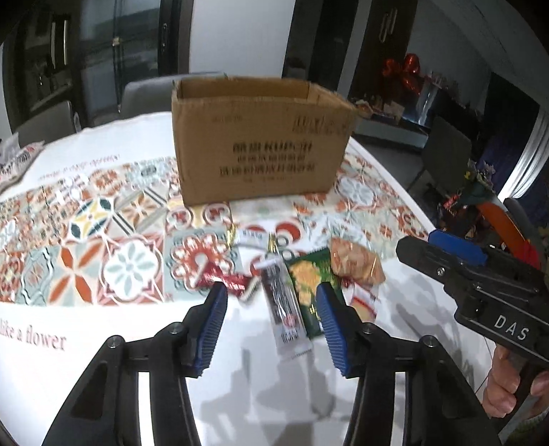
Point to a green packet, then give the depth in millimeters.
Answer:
(310, 288), 206 millimeters

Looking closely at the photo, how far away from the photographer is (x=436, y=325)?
0.215 m

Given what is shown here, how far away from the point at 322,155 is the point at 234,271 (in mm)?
194

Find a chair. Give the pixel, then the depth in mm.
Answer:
(445, 149), 1045 mm

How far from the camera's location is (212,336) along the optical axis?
84 millimetres

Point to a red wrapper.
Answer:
[226, 279]

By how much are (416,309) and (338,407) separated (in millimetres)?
165

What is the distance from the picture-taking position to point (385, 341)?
0.216 ft

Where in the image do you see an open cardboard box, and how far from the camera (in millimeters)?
(262, 138), 246 millimeters

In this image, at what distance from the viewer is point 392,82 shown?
195.7cm

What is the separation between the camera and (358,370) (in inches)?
2.39

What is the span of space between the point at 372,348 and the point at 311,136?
0.253 metres

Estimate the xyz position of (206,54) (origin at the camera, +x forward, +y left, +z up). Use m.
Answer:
(0.976, 0.400, 1.009)

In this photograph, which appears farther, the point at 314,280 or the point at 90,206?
the point at 90,206

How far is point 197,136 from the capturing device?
8.53 inches

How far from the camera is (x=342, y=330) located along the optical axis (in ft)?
0.254

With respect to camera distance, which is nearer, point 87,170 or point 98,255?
point 98,255

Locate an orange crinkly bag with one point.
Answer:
(356, 263)

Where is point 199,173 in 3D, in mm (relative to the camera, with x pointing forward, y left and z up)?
(256, 92, 62)

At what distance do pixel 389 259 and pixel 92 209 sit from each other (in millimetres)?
465

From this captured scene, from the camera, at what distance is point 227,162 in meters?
0.257

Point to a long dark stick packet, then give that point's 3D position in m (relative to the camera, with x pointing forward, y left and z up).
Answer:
[283, 306], at (0.200, -0.009, -0.080)

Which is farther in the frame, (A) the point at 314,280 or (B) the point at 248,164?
(B) the point at 248,164
